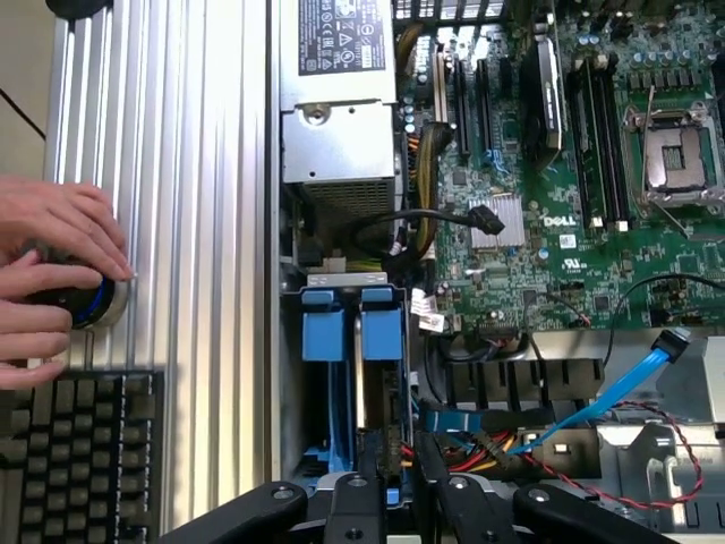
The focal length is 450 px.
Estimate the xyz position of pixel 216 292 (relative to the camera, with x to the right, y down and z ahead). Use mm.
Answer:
(-137, 15, 421)

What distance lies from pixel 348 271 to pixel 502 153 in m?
0.192

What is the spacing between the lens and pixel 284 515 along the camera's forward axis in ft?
0.289

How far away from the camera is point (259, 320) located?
41.5 centimetres

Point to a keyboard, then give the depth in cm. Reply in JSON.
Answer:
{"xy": [67, 455], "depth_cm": 36.9}

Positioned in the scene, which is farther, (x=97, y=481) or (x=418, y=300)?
(x=97, y=481)

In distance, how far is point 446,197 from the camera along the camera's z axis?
1.294 ft

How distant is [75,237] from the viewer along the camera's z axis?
360 millimetres

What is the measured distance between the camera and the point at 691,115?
387mm

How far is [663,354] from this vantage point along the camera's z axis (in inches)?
9.93

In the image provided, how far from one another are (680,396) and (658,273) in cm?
11.2

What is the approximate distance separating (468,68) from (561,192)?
142mm

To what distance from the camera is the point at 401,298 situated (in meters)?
0.250

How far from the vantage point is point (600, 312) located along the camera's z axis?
1.219ft

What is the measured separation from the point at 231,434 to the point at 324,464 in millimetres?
164

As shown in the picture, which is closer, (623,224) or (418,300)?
(418,300)

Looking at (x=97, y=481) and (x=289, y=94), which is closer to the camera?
(x=289, y=94)

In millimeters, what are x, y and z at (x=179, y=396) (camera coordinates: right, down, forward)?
(-167, 109, 408)
